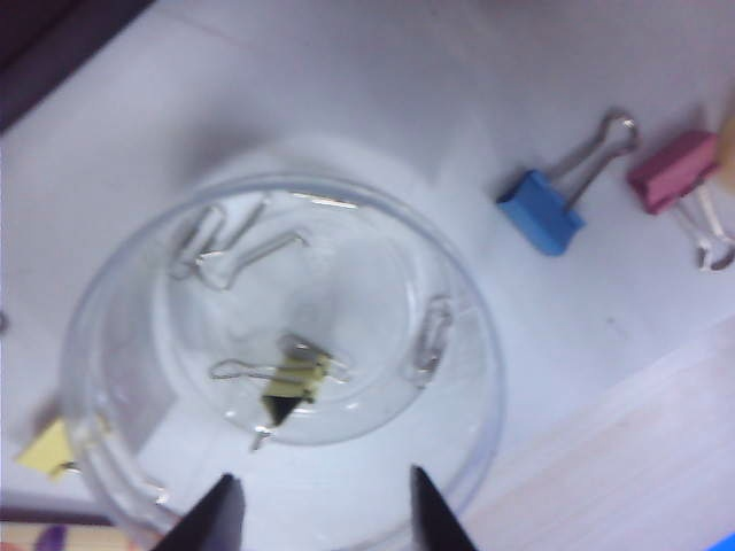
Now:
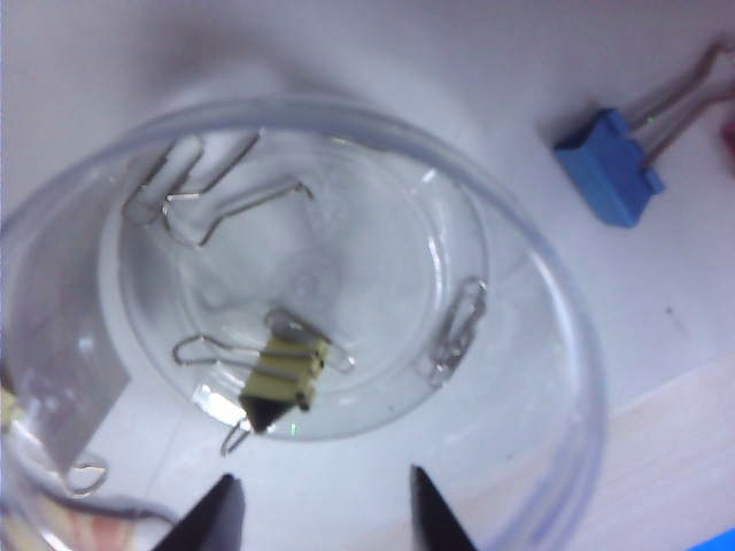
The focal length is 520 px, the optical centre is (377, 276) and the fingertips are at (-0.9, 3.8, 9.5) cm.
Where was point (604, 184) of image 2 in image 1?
[535, 225]
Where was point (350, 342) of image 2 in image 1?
[347, 356]
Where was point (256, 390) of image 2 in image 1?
[273, 391]
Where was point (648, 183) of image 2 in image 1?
[570, 221]
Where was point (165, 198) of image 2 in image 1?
[198, 256]
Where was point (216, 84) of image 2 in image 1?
[232, 170]
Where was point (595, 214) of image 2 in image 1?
[533, 247]
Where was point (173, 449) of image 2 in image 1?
[212, 451]
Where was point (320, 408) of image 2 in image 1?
[328, 413]
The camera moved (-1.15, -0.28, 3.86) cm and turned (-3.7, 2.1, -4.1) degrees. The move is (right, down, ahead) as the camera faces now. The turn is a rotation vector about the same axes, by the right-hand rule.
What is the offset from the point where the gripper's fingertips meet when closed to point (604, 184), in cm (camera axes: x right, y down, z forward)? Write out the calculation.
In image 1: (535, 225)
Lens distortion: small
With the camera's turn undone = (535, 225) rotated by (3.7, -2.1, 4.1) degrees = (520, 202)
Shift in x = 520 - 604 = -84 px
Pixels from centre = 520 - 377 = 143 px
Depth = (focal length · move right - pixels from centre · move ahead) / shift = (520 · (-1.15) - 143 · 3.86) / (-84) = (-598 - 551.98) / (-84) = -1149.98 / (-84) = 13.7 cm
Right of the camera = (x - centre x) · depth / focal length = (604 - 377) · 13.7 / 520 = 6.0 cm
Down from the camera = (y - centre y) · depth / focal length = (184 - 276) · 13.7 / 520 = -2.4 cm
From the fingertips = (right, down, depth) - fingertips = (6.0, -2.4, 13.7) - (-0.9, 3.8, 9.5) = (6.9, -6.2, 4.2) cm
Would the fingertips close on that exact spot? no
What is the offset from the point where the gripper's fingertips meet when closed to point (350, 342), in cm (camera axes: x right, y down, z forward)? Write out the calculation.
In image 1: (347, 356)
Lens distortion: small
With the camera's turn undone = (347, 356) rotated by (3.7, -2.1, 4.1) degrees = (324, 319)
Shift in x = 324 - 350 = -26 px
Pixels from centre = 324 - 377 = -53 px
Depth = (focal length · move right - pixels from centre · move ahead) / shift = (520 · (-1.15) - (-53) · 3.86) / (-26) = (-598 - (-204.58)) / (-26) = -393.42 / (-26) = 15.1 cm
Right of the camera = (x - centre x) · depth / focal length = (350 - 377) · 15.1 / 520 = -0.8 cm
Down from the camera = (y - centre y) · depth / focal length = (342 - 276) · 15.1 / 520 = 1.9 cm
From the fingertips = (right, down, depth) - fingertips = (-0.8, 1.9, 15.1) - (-0.9, 3.8, 9.5) = (0.1, -1.9, 5.6) cm
Would the fingertips close on that exact spot? no
